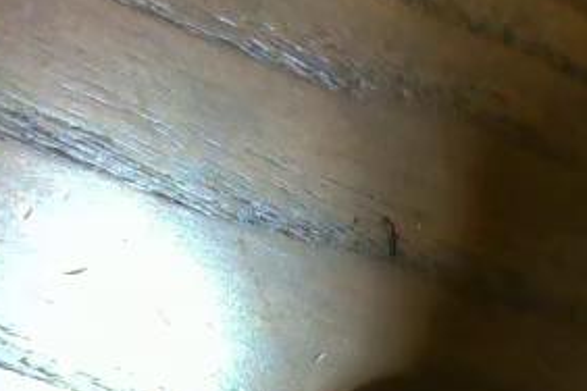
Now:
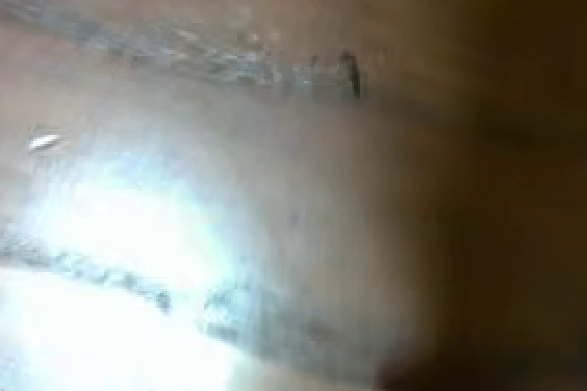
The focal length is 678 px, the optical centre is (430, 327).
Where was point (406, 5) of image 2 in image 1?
[449, 181]
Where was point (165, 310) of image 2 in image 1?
out of view
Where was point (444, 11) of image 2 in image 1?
[484, 190]
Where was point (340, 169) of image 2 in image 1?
[366, 321]
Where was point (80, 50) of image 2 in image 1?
[124, 190]
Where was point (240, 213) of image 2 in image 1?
[261, 352]
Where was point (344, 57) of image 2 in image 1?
[383, 221]
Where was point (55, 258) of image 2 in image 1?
[68, 376]
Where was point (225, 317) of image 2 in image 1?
out of view
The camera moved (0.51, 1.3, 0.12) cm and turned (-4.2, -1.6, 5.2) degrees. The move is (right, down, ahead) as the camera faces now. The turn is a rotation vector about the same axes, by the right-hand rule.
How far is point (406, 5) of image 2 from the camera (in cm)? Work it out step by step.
Match in image 1: (449, 181)
Lens distortion: small
Without the rotation = (449, 181) rotated by (4.2, 1.6, -5.2) degrees = (453, 126)
Disparity in y = 126 - 5 = 121 px
Pixels from centre = 126 - 327 = -201 px
Depth = (focal length * move down - pixels from centre * move ahead) / disparity = (678 * 1.3 - (-201) * 0.12) / 121 = (881.4 - (-24.12)) / 121 = 905.52 / 121 = 7.5 cm
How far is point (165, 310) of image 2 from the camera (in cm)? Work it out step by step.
Match in image 1: out of view, so can't triangulate
Depth ≈ 9.1 cm
